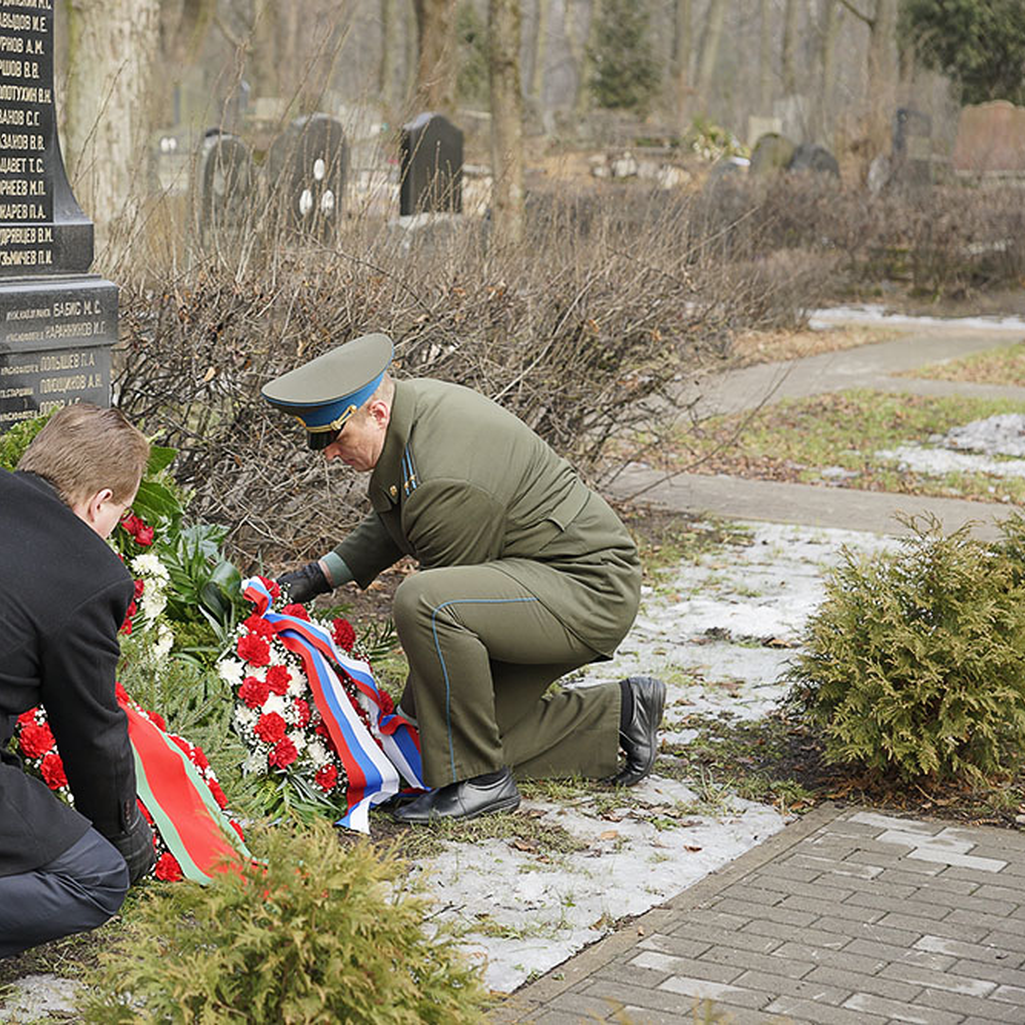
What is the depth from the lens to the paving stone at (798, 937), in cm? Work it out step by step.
Edges: (759, 928), (850, 938)
True size across the view ≈ 22.3 cm
Apparent size = √((850 - 759)² + (938 - 928)²) = 92 px
Focal length ≈ 1730 px
Distance from the camera = focal length × true size / apparent size = 1730 × 22.3 / 92 = 419.3 cm
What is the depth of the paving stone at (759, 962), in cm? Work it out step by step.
Edges: (695, 965), (808, 957)
True size across the view ≈ 26.4 cm
Apparent size = √((808 - 695)² + (965 - 957)²) = 113 px
Distance from the camera = focal length × true size / apparent size = 1730 × 26.4 / 113 = 404.2 cm
